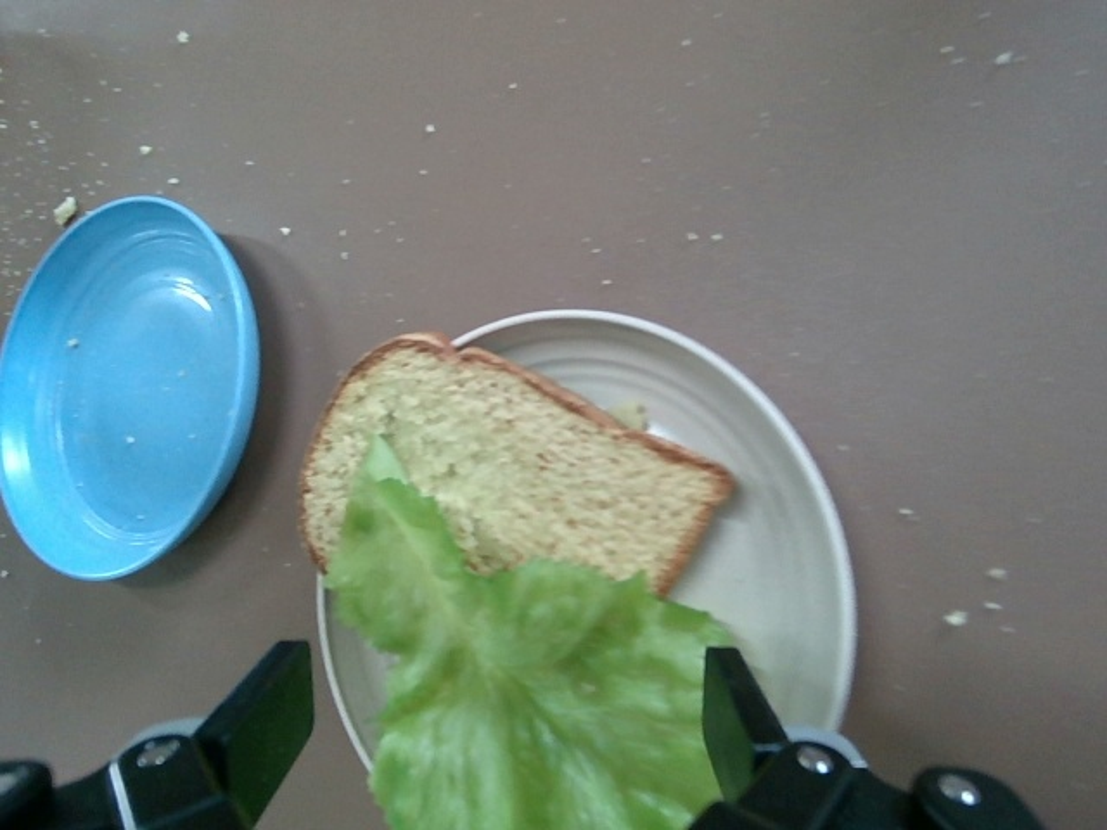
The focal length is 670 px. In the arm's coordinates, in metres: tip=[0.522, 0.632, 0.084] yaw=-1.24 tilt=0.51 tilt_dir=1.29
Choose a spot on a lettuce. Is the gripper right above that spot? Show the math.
Lettuce: pixel (547, 678)
Spot straight below the gripper: (569, 640)
Gap right in the image ≈ -0.006 m
Gap up in the image ≈ -0.011 m
Image right, in the arm's axes = (cos(yaw), sin(yaw)) = (cos(-1.24), sin(-1.24)) = (0.325, -0.946)
Image up, in the arm's axes = (-sin(yaw), cos(yaw)) = (0.946, 0.325)
Move = gap right × image right + gap up × image up = -0.006 × (0.325, -0.946) + (-0.011) × (0.946, 0.325) = (-0.012, 0.002) m
New position = tip + move = (0.522, 0.632) + (-0.012, 0.002) = (0.510, 0.634) m
Distance to move = √((-0.012)² + 0.002²) = 0.012 m
Lined up (within 0.02 m)? 0.012 < 0.02, so yes
